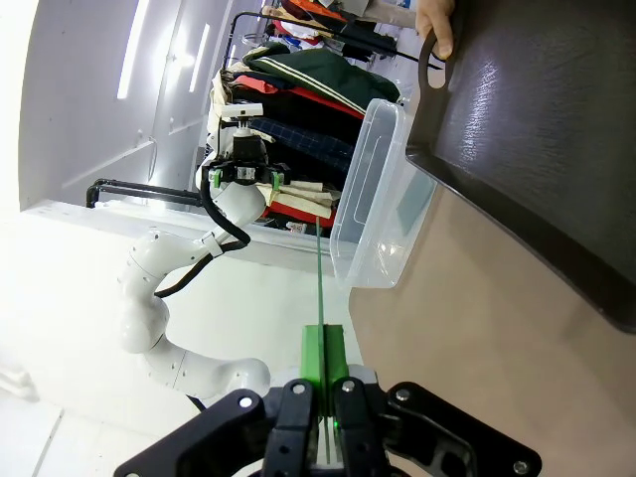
Please tell me the depth of pixel (175, 304) as seen from the camera. (Unit: meters)
1.88
Please tell me the depth of pixel (99, 282) as seen from the camera. (Unit: meters)
1.80
Please tell me the depth of pixel (183, 60) as seen from the camera. (Unit: meters)
4.02
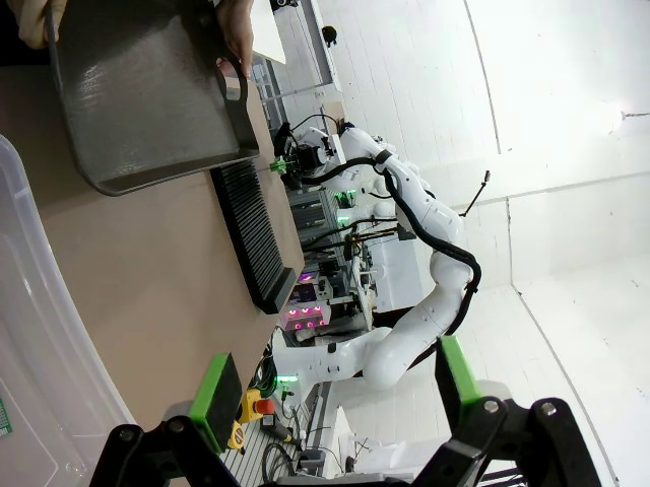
Please tell me the depth of pixel (446, 202) as seen from the camera. (Unit: meters)
4.33
Please tell me the depth of pixel (622, 179) as seen from the camera. (Unit: meters)
3.73
Please tell me the depth of pixel (261, 278) as seen from the camera. (Unit: meters)
0.77
